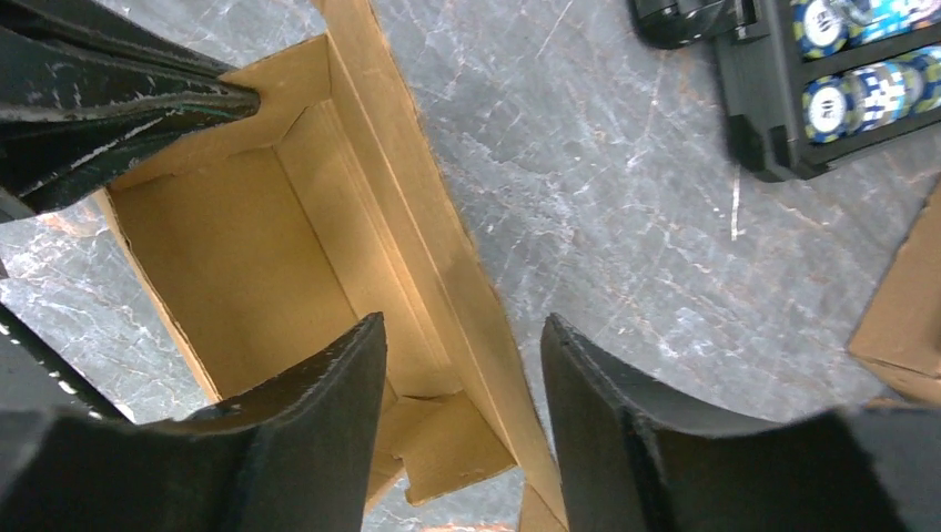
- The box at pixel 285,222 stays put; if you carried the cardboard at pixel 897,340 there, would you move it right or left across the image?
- Left
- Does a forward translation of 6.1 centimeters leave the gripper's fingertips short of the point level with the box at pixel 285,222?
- Yes
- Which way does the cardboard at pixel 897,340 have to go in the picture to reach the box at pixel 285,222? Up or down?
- Up
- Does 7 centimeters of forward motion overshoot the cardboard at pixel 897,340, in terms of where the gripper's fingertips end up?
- No
